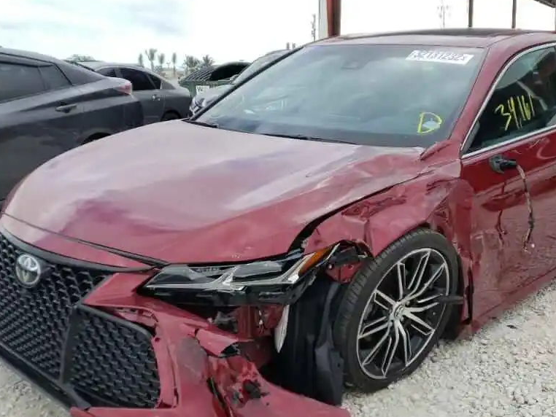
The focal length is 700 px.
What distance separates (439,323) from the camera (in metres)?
3.02

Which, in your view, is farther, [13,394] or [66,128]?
[66,128]

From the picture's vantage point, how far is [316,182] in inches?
102

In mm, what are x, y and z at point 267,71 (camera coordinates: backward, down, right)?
(-4085, -790, -61)

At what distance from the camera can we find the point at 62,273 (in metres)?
2.34

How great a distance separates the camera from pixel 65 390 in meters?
2.35

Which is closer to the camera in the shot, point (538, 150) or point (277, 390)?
point (277, 390)

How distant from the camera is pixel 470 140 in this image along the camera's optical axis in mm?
3068

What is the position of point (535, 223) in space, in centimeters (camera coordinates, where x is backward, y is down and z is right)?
(-340, 7, 126)

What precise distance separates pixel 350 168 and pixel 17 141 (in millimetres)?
3693

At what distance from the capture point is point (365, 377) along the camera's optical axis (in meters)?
2.74

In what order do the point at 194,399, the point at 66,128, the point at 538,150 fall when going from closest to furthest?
the point at 194,399 → the point at 538,150 → the point at 66,128

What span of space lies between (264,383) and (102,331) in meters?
0.55

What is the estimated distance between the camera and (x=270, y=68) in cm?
411

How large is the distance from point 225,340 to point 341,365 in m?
0.61

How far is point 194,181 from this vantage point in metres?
2.64

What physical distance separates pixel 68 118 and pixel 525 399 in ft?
14.6

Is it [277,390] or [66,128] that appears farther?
[66,128]

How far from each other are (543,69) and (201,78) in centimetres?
1243

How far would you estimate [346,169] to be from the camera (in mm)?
2691

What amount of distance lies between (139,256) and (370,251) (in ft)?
2.75

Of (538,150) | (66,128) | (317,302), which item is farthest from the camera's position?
(66,128)

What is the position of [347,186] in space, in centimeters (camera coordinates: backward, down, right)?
(-260, -8, 26)
